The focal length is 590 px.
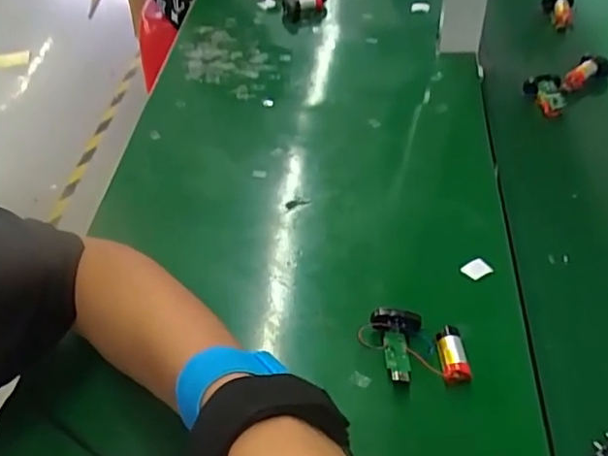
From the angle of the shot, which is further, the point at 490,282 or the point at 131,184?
the point at 131,184

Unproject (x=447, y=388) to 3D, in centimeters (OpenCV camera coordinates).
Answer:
(9.1, 10.3, 37.9)

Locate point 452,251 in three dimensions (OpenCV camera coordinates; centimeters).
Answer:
(11.3, 1.9, 46.5)

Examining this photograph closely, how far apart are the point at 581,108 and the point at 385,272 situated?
30.2cm

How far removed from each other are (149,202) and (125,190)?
2.8cm

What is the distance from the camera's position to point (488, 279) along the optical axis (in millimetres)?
452

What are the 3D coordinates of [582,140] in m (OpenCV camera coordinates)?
(0.251, -0.078, 0.567)

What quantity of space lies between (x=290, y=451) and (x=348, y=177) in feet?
1.160

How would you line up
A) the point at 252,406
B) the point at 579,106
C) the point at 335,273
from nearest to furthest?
the point at 252,406 < the point at 335,273 < the point at 579,106

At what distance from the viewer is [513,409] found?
0.380 metres

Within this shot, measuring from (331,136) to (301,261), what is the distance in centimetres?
15.4

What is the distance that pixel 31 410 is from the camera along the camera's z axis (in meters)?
0.321

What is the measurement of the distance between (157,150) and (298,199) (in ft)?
0.497

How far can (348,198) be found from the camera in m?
0.502

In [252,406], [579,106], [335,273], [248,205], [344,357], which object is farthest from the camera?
[579,106]

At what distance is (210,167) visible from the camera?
1.768 ft

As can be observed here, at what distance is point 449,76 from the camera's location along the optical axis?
0.638 m

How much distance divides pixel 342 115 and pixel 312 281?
0.199 metres

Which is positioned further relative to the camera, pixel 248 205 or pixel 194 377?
pixel 248 205

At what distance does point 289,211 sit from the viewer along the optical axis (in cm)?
49.9

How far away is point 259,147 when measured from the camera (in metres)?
0.556

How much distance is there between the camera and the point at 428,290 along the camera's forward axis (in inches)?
17.54

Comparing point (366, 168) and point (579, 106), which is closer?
point (366, 168)
